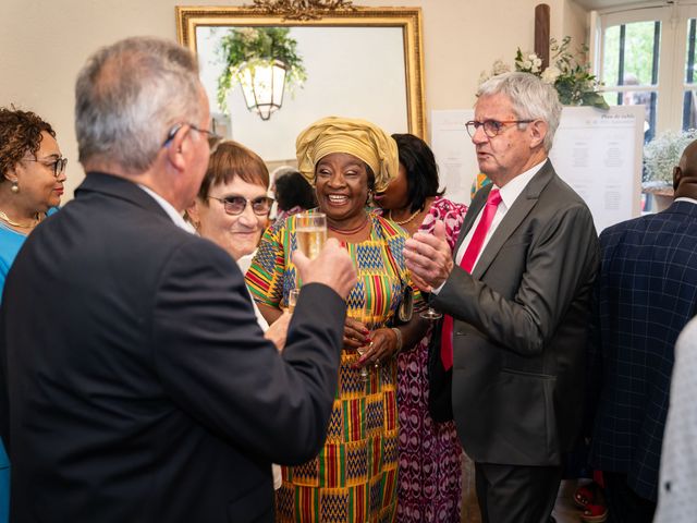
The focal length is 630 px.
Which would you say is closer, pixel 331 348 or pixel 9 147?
pixel 331 348

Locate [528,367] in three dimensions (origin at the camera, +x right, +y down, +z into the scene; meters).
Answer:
(0.56, 0.33, 1.95)

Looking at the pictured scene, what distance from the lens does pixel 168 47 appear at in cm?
112

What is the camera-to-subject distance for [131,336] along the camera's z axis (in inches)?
39.4

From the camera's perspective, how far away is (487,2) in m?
4.22

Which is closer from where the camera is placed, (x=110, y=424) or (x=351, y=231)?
(x=110, y=424)

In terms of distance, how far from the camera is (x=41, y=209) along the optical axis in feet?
7.89

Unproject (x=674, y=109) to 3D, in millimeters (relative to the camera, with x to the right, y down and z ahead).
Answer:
(2598, -1210, 5031)

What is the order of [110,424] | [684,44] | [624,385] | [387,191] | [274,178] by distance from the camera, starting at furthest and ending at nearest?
1. [684,44]
2. [274,178]
3. [387,191]
4. [624,385]
5. [110,424]

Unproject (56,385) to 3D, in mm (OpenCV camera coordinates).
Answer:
(-492, 208, 1062)

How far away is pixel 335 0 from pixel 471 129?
118 cm

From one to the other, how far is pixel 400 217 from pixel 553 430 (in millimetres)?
1643

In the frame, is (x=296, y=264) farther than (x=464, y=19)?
No

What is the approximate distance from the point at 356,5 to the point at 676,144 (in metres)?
2.44

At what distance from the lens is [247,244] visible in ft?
6.39

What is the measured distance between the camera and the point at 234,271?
107 centimetres

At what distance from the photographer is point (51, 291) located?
3.48 ft

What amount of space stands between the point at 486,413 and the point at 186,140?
1318 mm

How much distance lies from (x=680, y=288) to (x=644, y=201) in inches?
136

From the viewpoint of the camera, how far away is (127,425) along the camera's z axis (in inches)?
40.9

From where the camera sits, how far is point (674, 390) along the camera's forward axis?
0.83 meters

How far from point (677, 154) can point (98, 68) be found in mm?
4353

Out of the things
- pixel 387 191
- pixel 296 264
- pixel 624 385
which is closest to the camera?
pixel 296 264
